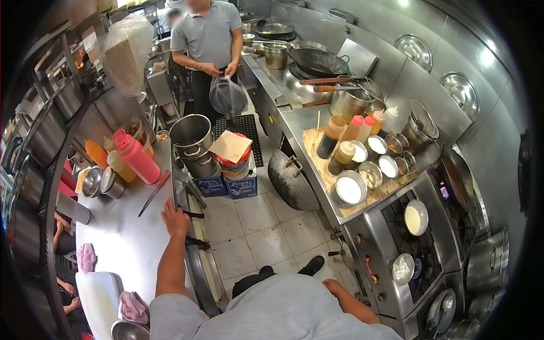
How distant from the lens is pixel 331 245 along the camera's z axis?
126.8 cm

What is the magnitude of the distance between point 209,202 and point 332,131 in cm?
121.4

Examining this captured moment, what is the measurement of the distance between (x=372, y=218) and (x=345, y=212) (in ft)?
0.675

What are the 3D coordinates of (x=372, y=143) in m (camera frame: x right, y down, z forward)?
(0.508, -0.139, 0.717)

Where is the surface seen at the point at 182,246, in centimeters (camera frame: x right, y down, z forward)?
(-25.4, 22.4, 45.0)

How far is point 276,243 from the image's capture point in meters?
1.298

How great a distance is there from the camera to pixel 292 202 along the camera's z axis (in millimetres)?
1113

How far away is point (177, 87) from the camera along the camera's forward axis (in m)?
1.927

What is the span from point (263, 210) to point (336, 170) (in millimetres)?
864

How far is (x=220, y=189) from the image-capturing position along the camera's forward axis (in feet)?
4.530

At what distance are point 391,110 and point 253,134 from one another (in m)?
1.428

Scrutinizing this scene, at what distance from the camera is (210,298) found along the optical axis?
0.648 metres

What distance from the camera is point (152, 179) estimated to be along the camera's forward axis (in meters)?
0.580

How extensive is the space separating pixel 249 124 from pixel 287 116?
1.151 metres

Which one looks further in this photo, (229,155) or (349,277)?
(349,277)

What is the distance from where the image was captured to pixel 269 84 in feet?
3.343

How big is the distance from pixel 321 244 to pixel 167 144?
4.233 feet

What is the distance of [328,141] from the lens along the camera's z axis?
688 mm

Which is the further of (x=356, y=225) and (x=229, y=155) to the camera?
(x=229, y=155)

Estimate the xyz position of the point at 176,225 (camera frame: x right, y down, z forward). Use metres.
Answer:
(-0.303, 0.177, 0.511)

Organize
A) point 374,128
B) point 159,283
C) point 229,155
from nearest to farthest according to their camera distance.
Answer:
point 159,283 → point 374,128 → point 229,155

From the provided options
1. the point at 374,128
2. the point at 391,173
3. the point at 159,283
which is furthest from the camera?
the point at 374,128
